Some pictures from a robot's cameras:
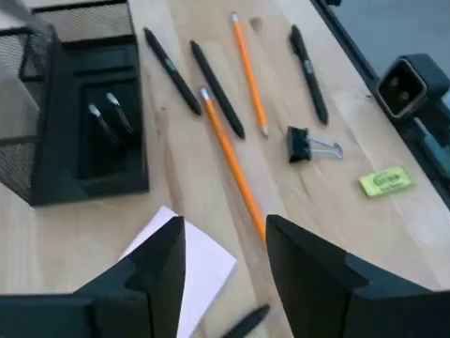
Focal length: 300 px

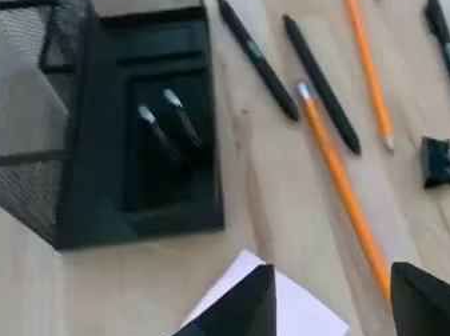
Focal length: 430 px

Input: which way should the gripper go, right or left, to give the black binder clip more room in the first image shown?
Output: Left.
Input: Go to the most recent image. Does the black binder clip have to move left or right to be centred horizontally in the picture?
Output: Left.
